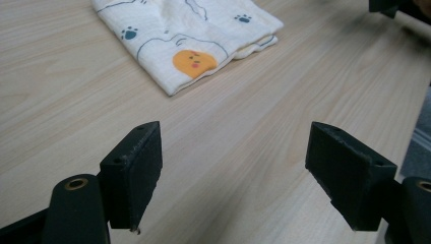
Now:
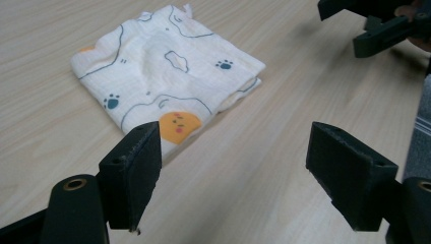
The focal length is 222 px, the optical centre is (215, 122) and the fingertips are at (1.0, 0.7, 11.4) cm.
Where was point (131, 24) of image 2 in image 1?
out of view
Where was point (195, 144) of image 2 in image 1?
[209, 84]
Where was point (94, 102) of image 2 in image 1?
[110, 35]
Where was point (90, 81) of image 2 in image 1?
[109, 14]
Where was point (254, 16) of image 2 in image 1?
out of view
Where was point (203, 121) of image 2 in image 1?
[219, 62]
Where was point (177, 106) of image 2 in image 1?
[194, 46]
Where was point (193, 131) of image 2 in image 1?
[208, 70]
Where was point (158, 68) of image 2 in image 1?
[178, 11]
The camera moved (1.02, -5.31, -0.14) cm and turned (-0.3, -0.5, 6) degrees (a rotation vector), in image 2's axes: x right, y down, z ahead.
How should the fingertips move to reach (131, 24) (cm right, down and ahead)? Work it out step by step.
Match in image 1: out of view, so can't triangulate
Depth: about 24.1 cm
Right of the camera = (x - centre x) * depth / focal length = (131 - 215) * 24.1 / 222 = -9.1 cm
Down from the camera = (y - centre y) * depth / focal length = (24 - 122) * 24.1 / 222 = -10.6 cm
From the fingertips = (right, down, depth) - fingertips = (-9.1, -10.6, 24.1) - (1.0, 0.7, 11.4) = (-10.1, -11.3, 12.7) cm
Between the fingers? no
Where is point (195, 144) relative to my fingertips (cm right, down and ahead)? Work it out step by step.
Match in image 1: (209, 84)
Lens distortion: small
Corrected for the turn = (209, 84) rotated by (0.3, 0.5, -6) degrees = (207, 84)
Shift in y = 84 - 144 = -60 px
Pixels from centre = 84 - 122 = -38 px
Depth = (focal length * move down - pixels from centre * move ahead) / shift = (222 * (-5.31) - (-38) * (-0.14)) / (-60) = (-1178.82 - 5.32) / (-60) = -1184.14 / (-60) = 19.7 cm
Right of the camera = (x - centre x) * depth / focal length = (195 - 215) * 19.7 / 222 = -1.8 cm
Down from the camera = (y - centre y) * depth / focal length = (144 - 122) * 19.7 / 222 = 2.0 cm
From the fingertips = (right, down, depth) - fingertips = (-1.8, 2.0, 19.7) - (1.0, 0.7, 11.4) = (-2.8, 1.3, 8.3) cm
Between the fingers? no
